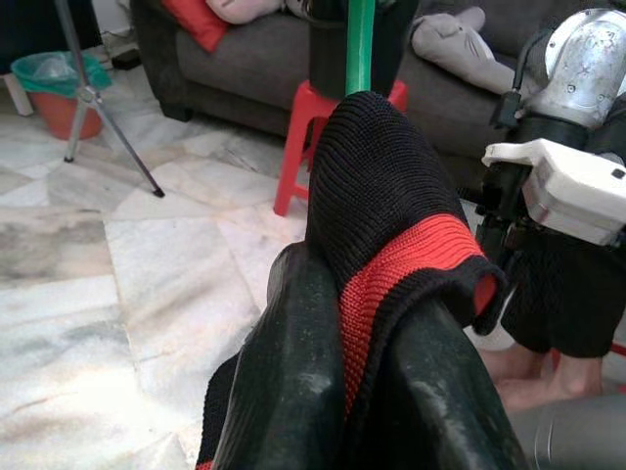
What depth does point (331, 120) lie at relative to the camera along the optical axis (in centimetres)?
9.1

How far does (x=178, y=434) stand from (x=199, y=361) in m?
0.16

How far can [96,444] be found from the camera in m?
0.77

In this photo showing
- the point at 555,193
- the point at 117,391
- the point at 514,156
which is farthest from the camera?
the point at 117,391

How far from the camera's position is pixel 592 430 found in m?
0.32

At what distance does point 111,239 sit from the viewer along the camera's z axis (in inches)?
45.66

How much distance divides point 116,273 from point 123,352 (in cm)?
25.1

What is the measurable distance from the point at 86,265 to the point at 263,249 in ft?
1.61

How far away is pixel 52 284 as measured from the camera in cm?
102.1

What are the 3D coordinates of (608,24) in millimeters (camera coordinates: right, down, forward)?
(181, -128, 242)

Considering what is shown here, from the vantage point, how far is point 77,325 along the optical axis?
94.4 cm

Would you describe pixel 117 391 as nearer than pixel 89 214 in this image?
Yes

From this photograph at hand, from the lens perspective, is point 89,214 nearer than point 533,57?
No

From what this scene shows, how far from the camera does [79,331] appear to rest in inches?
36.78

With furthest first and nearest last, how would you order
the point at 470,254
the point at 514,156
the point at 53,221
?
the point at 53,221 → the point at 514,156 → the point at 470,254

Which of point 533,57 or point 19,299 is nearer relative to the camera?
point 533,57

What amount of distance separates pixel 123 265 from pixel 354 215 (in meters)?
1.16

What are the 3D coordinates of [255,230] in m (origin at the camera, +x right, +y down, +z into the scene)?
(-0.195, -0.008, 1.266)

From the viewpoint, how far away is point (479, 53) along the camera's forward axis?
50.41 inches

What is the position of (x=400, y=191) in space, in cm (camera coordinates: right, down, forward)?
(1.6, -0.8, 7.5)

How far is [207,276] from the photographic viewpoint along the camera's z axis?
1.10 m

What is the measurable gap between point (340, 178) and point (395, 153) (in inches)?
0.48

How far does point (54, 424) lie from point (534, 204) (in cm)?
95.4
